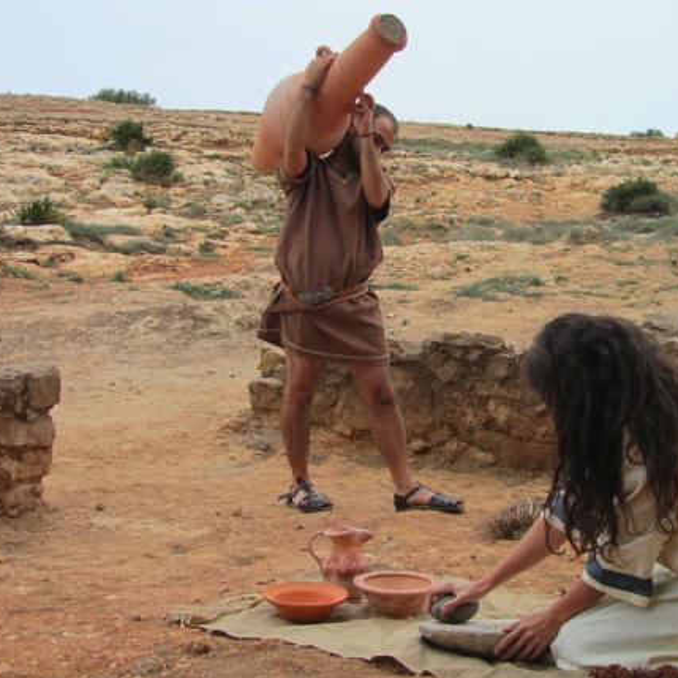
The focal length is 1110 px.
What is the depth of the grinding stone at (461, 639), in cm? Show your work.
Opposite edges: (419, 623), (513, 623)
True size ≈ 25.5 cm
Size in the image = 513 − 419 = 94 px
Depth = focal length × true size / size in the image = 1110 × 25.5 / 94 = 301.1 cm
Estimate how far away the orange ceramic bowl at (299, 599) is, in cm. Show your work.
Opposite edges: (262, 597), (348, 597)
True size ≈ 26.8 cm
Size in the image = 348 − 262 = 86 px
Depth = focal length × true size / size in the image = 1110 × 26.8 / 86 = 345.9 cm
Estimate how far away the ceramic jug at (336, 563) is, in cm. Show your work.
Opposite edges: (352, 527), (352, 599)
True size ≈ 24.4 cm
Size in the image = 599 − 527 = 72 px
Depth = focal length × true size / size in the image = 1110 × 24.4 / 72 = 376.2 cm
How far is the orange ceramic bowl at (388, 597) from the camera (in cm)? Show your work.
Opposite edges: (352, 583), (433, 583)
True size ≈ 25.2 cm
Size in the image = 433 − 352 = 81 px
Depth = focal length × true size / size in the image = 1110 × 25.2 / 81 = 345.3 cm
